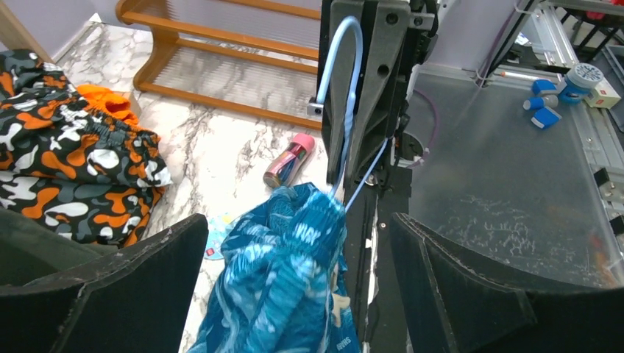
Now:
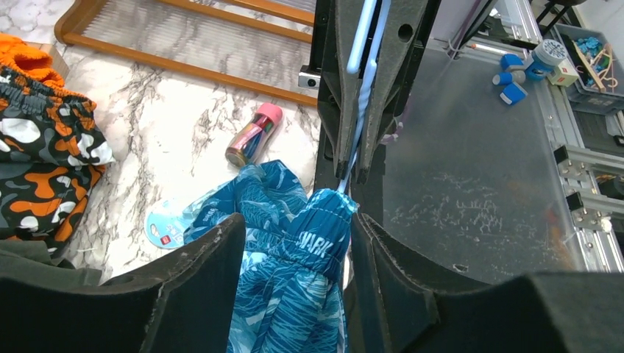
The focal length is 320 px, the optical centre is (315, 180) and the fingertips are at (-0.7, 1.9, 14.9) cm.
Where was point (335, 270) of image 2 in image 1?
[323, 256]
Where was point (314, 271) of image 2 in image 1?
[305, 253]
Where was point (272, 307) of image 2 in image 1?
[270, 280]
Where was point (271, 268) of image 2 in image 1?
[273, 254]
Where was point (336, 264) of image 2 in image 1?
[324, 251]
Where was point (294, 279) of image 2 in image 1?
[288, 260]
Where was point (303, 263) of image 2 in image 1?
[296, 248]
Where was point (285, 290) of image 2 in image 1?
[280, 268]
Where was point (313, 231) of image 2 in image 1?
[305, 224]
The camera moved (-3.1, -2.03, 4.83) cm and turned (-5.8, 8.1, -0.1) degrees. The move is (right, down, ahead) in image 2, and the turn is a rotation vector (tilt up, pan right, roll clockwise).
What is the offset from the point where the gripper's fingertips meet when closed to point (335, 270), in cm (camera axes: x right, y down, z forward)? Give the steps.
Same point in image 1: (323, 256)
Lens distortion: small
Without the rotation = (323, 256) rotated by (5.8, -8.1, 0.1) degrees = (278, 223)
Disparity in x = 278 - 335 = -57 px
Pixels from centre = 278 - 315 = -37 px
Depth = (focal length · move right - pixels from centre · move ahead) / disparity = (320 · (-3.1) - (-37) · 4.83) / (-57) = (-992 - (-178.71)) / (-57) = -813.29 / (-57) = 14.3 cm
Right of the camera = (x - centre x) · depth / focal length = (335 - 315) · 14.3 / 320 = 0.9 cm
Down from the camera = (y - centre y) · depth / focal length = (270 - 180) · 14.3 / 320 = 4.0 cm
Offset = (right, down, depth) - fingertips = (0.9, 4.0, 14.3) - (-0.7, 1.9, 14.9) = (1.6, 2.1, -0.6) cm
Is that point where the fingertips would close? yes
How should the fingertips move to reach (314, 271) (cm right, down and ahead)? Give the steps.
Same point in image 1: (305, 253)
Lens distortion: small
Without the rotation = (305, 253) rotated by (5.8, -8.1, 0.1) degrees = (260, 220)
Disparity in x = 260 - 314 = -54 px
Pixels from centre = 260 - 315 = -55 px
Depth = (focal length · move right - pixels from centre · move ahead) / disparity = (320 · (-3.1) - (-55) · 4.83) / (-54) = (-992 - (-265.65)) / (-54) = -726.35 / (-54) = 13.5 cm
Right of the camera = (x - centre x) · depth / focal length = (314 - 315) · 13.5 / 320 = 0.0 cm
Down from the camera = (y - centre y) · depth / focal length = (271 - 180) · 13.5 / 320 = 3.8 cm
Offset = (right, down, depth) - fingertips = (0.0, 3.8, 13.5) - (-0.7, 1.9, 14.9) = (0.7, 1.9, -1.4) cm
Is that point where the fingertips would close? yes
